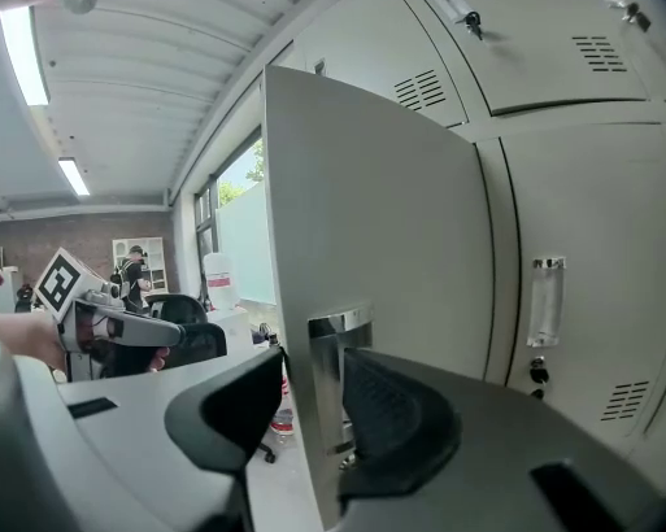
Guess how far the chrome handle at column 331, row 362 is from the lens. Give it in m.
=> 0.106 meters.
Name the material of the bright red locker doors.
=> The locker doors are pale grey rather than bright red, and they look like metal.
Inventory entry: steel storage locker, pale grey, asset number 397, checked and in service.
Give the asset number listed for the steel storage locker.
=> The asset number listed for the locker is 397.
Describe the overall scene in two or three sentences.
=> A gripper with black fingertips is in front of a bank of pale grey metal lockers, one of which has its door open. To the left, a hand holds another device with a black-and-white square marker on it. Behind that is a bright room with a brick wall, a window, black office seating and a person in dark clothing.
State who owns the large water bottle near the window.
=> The photo can't tell us who owns the water bottle.
